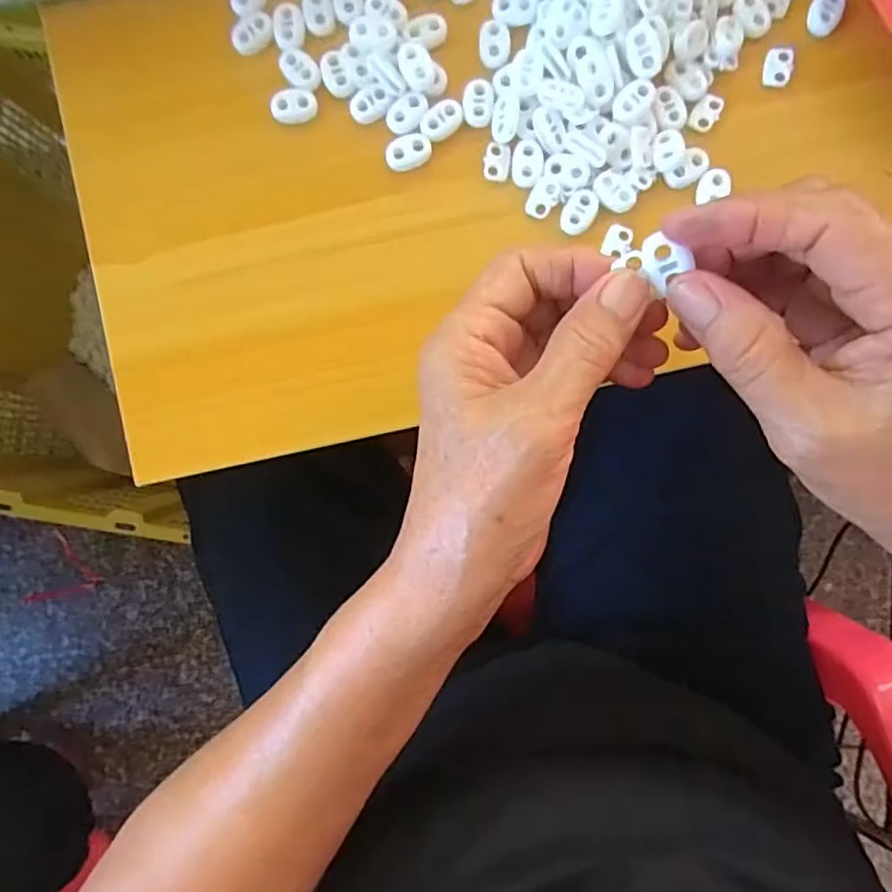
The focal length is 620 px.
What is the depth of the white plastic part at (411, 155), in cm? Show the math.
Endpoints: (385, 152), (432, 152)
True size ≈ 2.3 cm
Size in pixels = 432 − 385 = 47 px
Depth = focal length × true size ÷ size in pixels = 620 × 2.3 ÷ 47 = 30.3 cm
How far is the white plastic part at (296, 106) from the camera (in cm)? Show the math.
Endpoints: (269, 106), (318, 106)
True size ≈ 2.4 cm
Size in pixels = 318 − 269 = 49 px
Depth = focal length × true size ÷ size in pixels = 620 × 2.4 ÷ 49 = 30.4 cm
